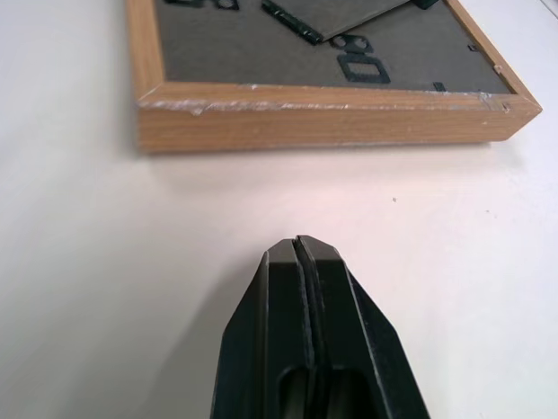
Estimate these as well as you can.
Prompt: distance camera the spot at x=27, y=233
(in inches) Number only.
Response: 3.8

Prompt: Along the viewing direction, how far away is the spot at x=269, y=99? (in inches) Number only.
Response: 4.4

Prompt: what is distance of the spot at x=358, y=67 to the camera
(in inches) Number only.
Response: 5.7

Prompt: Compute the depth of the spot at x=498, y=87 in camera coordinates. (in inches) Number only.
Response: 6.7

Prompt: Is it the spot at x=540, y=224 or the spot at x=446, y=352 that's closer to the camera?
Response: spot at x=446, y=352

